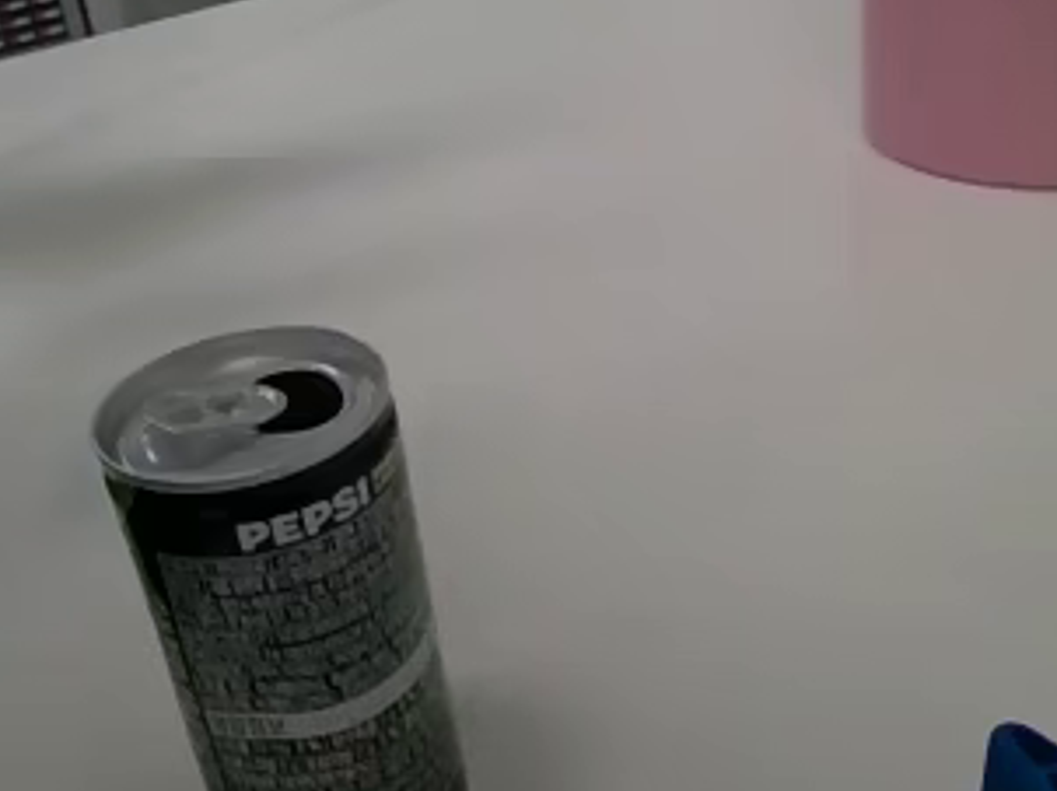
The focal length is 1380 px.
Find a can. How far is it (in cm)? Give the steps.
Pixel: (295, 621)
Opposite edges: (164, 655), (424, 581)
Size in pixels = √((424 − 164)² + (655 − 581)²) = 270 px
Actual size ≈ 4.7 cm
Depth = focal length × actual size ÷ size in pixels = 1380 × 4.7 ÷ 270 = 24.0 cm
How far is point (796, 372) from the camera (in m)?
0.42
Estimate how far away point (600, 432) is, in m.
0.41
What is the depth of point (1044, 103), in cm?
49.8
